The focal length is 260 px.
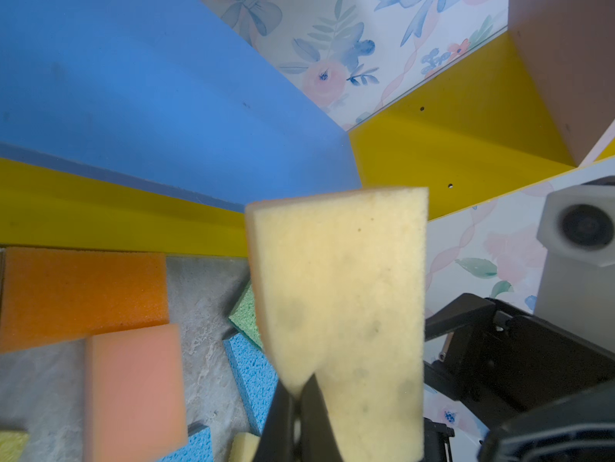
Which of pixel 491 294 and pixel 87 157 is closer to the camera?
pixel 87 157

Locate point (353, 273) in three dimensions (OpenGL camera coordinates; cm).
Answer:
(1.5, -1.3, -8.7)

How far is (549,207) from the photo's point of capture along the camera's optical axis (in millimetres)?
147

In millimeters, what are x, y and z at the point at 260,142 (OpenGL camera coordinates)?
(-49, 83, -260)

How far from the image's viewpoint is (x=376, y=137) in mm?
465

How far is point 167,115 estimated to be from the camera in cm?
17.9

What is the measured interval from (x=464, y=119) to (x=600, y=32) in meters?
0.191

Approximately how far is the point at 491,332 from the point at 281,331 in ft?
0.528

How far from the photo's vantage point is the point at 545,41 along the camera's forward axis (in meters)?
0.282

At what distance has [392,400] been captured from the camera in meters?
0.100

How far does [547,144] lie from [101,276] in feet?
1.664

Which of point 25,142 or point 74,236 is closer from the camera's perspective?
point 25,142

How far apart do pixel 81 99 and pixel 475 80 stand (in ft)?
1.506

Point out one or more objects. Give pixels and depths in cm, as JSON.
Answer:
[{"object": "orange sponge", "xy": [80, 295], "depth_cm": 20.2}]

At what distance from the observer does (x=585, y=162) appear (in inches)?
12.04

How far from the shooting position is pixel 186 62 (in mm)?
211

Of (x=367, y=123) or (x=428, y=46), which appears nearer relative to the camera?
(x=367, y=123)

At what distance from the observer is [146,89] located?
0.172m
